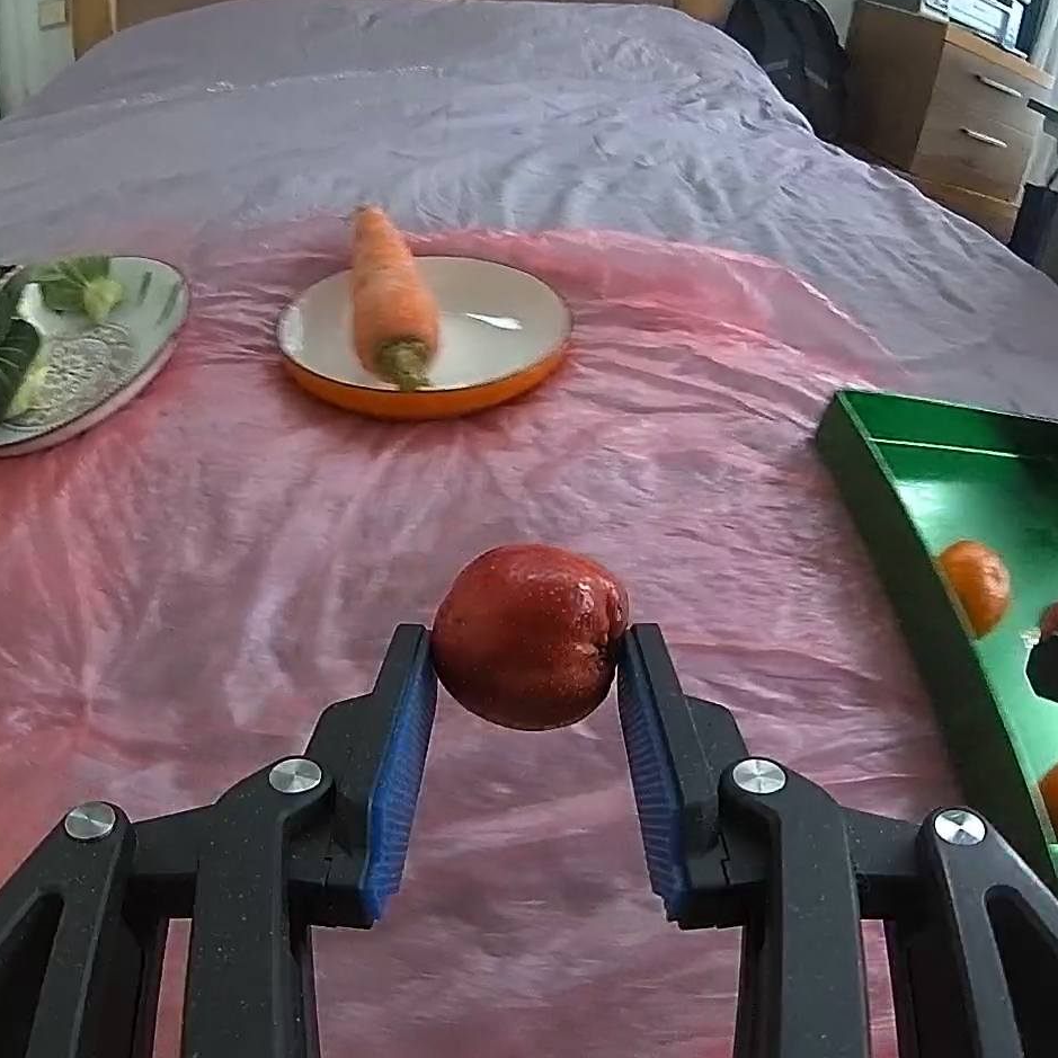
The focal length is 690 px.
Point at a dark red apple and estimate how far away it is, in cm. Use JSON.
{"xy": [529, 651], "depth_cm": 10.6}
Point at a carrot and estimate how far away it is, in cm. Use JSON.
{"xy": [390, 298], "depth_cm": 35.2}
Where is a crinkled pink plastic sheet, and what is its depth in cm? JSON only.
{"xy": [158, 585], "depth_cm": 24.8}
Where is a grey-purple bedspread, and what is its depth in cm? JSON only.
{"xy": [405, 79], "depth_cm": 90.1}
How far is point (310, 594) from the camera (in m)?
0.26
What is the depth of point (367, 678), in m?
0.23
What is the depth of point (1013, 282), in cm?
62.2
